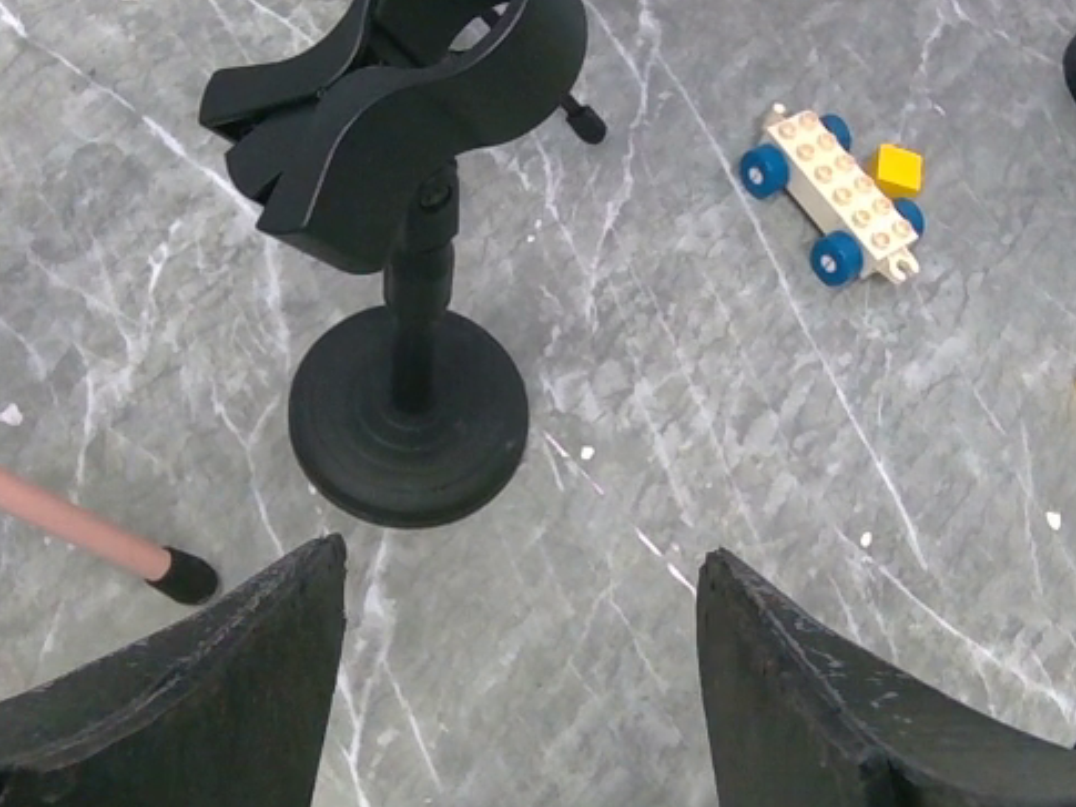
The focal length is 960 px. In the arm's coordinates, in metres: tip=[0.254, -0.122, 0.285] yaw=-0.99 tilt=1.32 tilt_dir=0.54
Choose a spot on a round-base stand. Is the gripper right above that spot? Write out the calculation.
Round-base stand: pixel (407, 468)
Going straight down, the gripper lands at: (443, 765)
Gap right in the image: about -0.024 m
Gap up in the image: about 0.124 m
Image right, in the arm's axes = (cos(yaw), sin(yaw)) = (cos(-0.99), sin(-0.99)) = (0.549, -0.836)
Image up, in the arm's axes = (-sin(yaw), cos(yaw)) = (0.836, 0.549)
Move = gap right * image right + gap up * image up = -0.024 * (0.549, -0.836) + 0.124 * (0.836, 0.549) = (0.090, 0.088) m
Goal = tip + move = (0.254, -0.122) + (0.090, 0.088) = (0.344, -0.034) m
Distance to move = sqrt(0.090^2 + 0.088^2) = 0.126 m
Lined up (within 0.02 m)? 0.126 >= 0.02, so no
